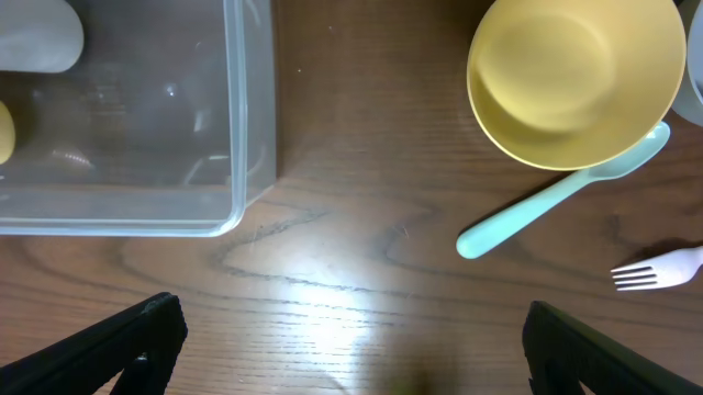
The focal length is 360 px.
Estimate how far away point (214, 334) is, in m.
0.315
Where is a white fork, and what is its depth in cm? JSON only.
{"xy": [659, 269], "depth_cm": 25.6}
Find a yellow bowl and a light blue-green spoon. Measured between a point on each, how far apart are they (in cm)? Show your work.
Yellow bowl: pixel (571, 76), depth ≈ 24.5 cm
Light blue-green spoon: pixel (549, 203), depth ≈ 25.9 cm
Gap in the image plane ≈ 8.9 cm
Depth gap = 25.9 - 24.5 = 1.4 cm
Total distance = √(gap in the image plane² + depth gap²) = √(8.9² + 1.4²) = 9.0 cm
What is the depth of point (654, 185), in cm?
25.3
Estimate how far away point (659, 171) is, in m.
0.251
